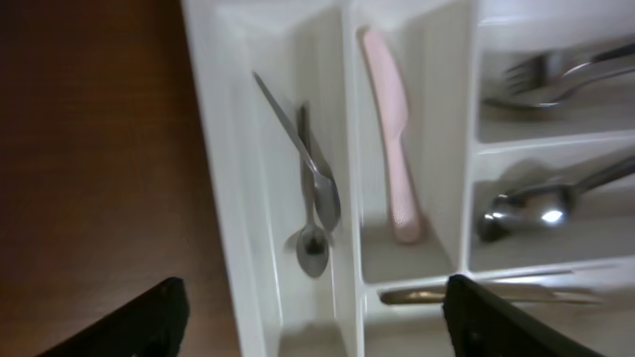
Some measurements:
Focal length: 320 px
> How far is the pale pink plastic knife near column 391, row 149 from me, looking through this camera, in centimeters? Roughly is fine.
26 centimeters
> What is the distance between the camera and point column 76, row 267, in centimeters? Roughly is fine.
27 centimeters
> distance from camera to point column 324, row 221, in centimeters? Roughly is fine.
26 centimeters
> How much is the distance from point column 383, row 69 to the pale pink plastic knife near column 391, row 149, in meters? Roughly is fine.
0.06 meters
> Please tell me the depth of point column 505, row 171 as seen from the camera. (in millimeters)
273 millimeters
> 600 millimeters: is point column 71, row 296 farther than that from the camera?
nope
